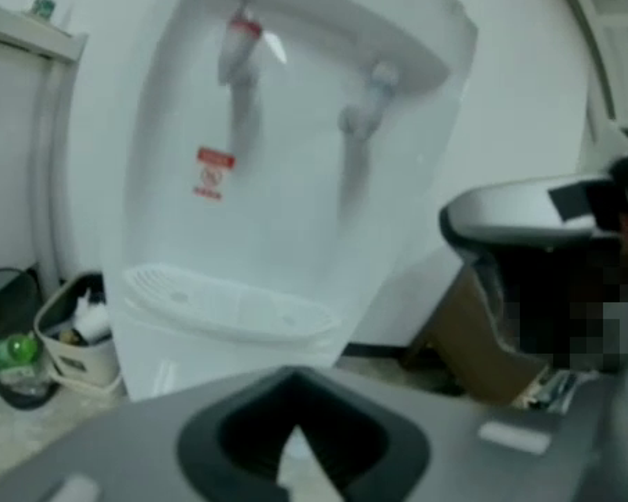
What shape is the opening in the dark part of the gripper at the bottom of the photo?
Roughly an upside-down V
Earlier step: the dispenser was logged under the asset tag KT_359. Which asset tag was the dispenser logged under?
KT_359
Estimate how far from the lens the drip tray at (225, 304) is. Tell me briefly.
Maybe 0.196 m.
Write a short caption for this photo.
A gripper's view of a white water dispenser with two taps.
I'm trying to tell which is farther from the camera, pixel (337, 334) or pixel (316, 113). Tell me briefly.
That would be pixel (337, 334).
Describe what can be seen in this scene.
A white water dispenser with two taps stands in the middle of the view, with a small red and white warning label on its front. To the left, a light-coloured bin with items in it sits on the floor near a green bottle. Part of a grey and black gripper fills the bottom of the view, and a silver and black object is on the right.
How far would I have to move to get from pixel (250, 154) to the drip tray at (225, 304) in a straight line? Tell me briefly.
Looks like 0.149 m.
